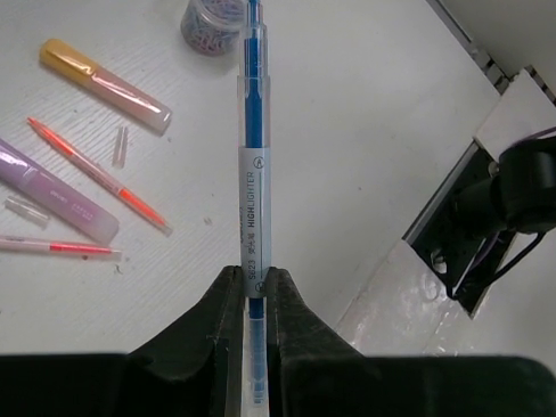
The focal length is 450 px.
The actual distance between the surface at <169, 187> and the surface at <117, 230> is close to 6.0 centimeters.
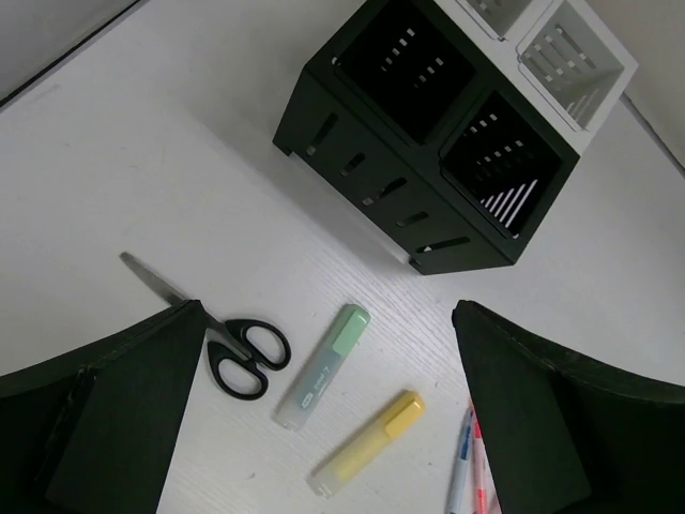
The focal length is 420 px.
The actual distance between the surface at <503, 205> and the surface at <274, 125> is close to 20.8 centimeters.
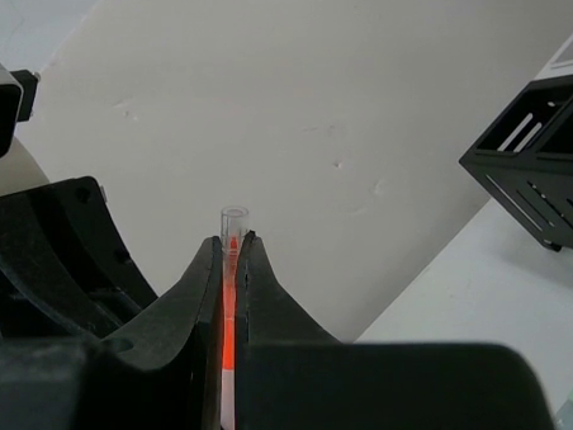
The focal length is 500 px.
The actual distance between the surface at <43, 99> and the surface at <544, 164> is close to 58.2 centimeters.
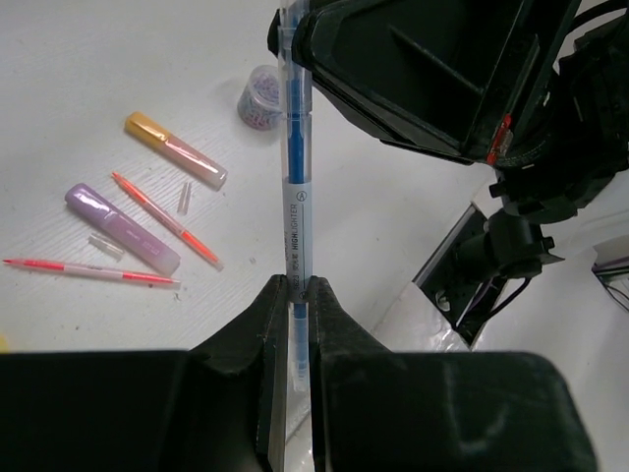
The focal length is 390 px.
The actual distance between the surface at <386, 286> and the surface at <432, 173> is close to 22.2 centimeters.
